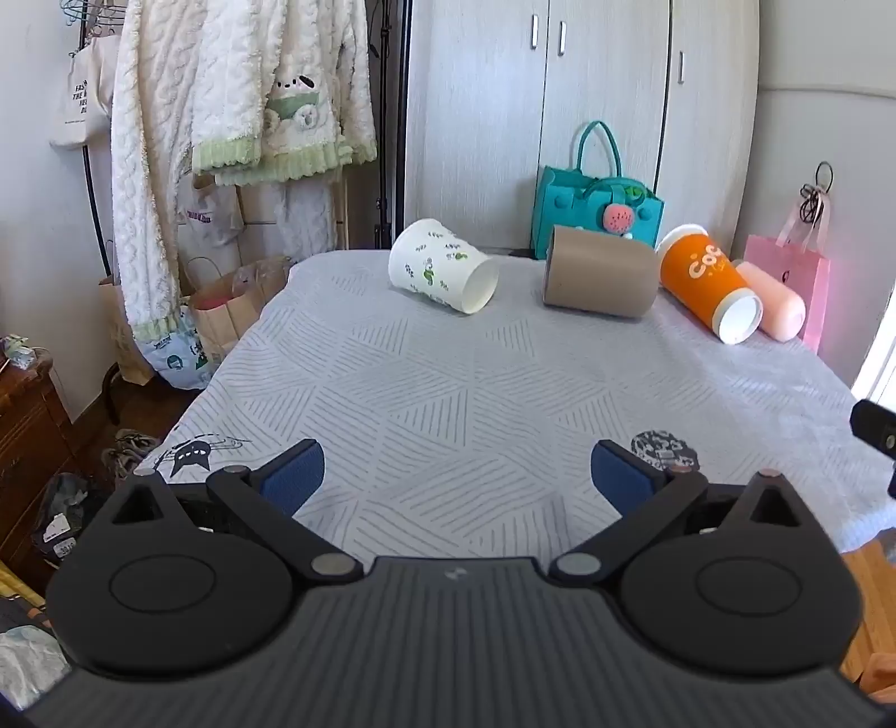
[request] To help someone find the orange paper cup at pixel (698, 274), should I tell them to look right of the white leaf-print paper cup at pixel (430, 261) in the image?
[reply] yes
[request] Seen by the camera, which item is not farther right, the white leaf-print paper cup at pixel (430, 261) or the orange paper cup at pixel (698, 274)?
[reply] the white leaf-print paper cup
